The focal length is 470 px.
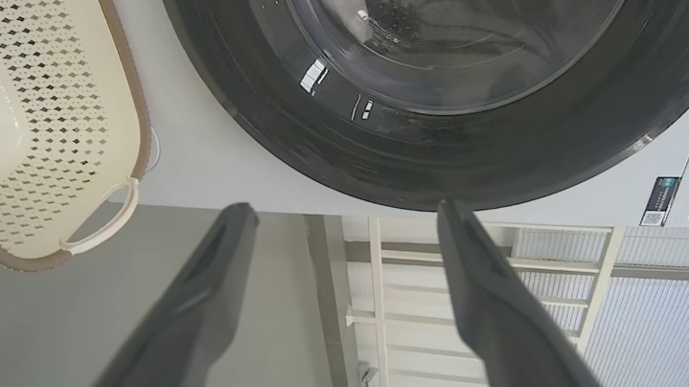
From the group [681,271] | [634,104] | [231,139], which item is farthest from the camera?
[681,271]

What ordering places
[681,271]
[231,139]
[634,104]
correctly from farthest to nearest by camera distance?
1. [681,271]
2. [231,139]
3. [634,104]

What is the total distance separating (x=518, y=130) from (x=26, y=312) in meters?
0.553

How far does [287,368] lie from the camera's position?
4.447ft

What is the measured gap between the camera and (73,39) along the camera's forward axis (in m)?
0.449

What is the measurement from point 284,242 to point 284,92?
92.7 cm

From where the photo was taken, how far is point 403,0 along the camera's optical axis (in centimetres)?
45.9

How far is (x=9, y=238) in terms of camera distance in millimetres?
404

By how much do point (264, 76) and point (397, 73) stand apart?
132 millimetres

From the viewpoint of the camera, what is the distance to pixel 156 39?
45.1 cm

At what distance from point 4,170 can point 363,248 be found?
121.8cm

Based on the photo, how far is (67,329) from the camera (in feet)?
1.932

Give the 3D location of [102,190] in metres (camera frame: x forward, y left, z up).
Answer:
(0.464, 0.242, 0.003)

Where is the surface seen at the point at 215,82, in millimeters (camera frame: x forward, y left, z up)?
(416, 118, 101)

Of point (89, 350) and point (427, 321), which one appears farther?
point (427, 321)

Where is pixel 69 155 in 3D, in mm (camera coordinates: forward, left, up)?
(492, 294, 40)

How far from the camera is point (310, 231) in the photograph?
1.478m

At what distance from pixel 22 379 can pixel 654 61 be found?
0.694 m

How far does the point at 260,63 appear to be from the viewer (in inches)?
15.80

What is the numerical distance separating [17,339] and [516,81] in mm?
582

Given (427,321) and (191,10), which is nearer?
(191,10)

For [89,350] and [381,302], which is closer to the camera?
[89,350]

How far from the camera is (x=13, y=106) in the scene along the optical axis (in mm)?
480
